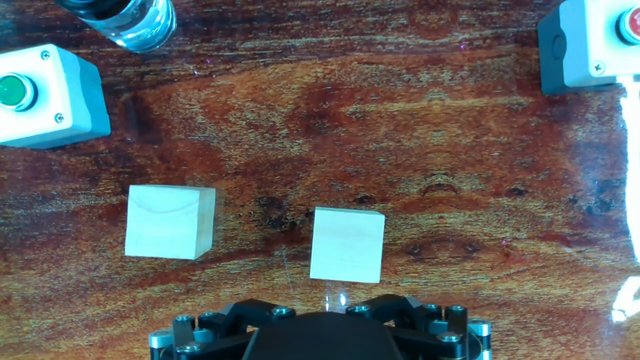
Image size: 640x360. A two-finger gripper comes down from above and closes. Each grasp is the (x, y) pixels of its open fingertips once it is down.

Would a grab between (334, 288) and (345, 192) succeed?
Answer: Yes

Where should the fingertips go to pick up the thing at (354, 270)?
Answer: [[300, 237], [388, 245]]

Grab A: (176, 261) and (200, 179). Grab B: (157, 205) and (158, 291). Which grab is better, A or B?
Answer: A

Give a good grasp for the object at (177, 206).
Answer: [[124, 220], [223, 219]]

